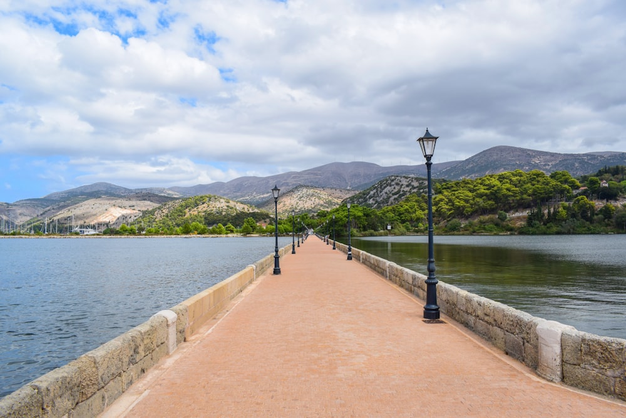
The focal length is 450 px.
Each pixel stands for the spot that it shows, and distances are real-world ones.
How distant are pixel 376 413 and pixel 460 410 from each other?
2.89ft

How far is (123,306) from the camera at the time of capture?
71.6 feet

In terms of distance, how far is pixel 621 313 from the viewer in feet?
60.4

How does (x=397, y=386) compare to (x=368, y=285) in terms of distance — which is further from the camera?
(x=368, y=285)

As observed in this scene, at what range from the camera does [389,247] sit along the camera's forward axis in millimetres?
78375

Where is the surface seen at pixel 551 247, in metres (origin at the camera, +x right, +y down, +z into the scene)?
(37.31, 6.08, 70.88)

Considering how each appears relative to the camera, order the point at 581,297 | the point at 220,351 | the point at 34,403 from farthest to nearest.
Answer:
1. the point at 581,297
2. the point at 220,351
3. the point at 34,403

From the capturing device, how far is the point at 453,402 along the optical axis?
4.94 meters

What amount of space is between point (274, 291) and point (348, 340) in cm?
701

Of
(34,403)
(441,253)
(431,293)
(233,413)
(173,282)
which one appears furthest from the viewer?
(441,253)

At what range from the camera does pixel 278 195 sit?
2302 cm

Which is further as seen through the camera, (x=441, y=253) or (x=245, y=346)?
(x=441, y=253)

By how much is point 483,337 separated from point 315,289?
307 inches

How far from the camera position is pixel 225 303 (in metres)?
11.7

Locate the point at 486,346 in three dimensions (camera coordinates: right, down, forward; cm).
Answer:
(284, 224, 739)

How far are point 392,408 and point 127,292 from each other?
84.4ft

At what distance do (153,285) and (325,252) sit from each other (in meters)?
15.3

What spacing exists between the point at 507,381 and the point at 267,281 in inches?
503

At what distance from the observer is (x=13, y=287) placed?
32594 millimetres

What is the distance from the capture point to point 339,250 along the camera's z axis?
43562 mm

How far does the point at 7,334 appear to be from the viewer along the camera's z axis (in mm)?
16328

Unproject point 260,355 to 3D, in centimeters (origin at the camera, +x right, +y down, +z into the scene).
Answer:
(-81, 224, 693)

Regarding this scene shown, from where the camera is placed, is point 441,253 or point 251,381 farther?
point 441,253
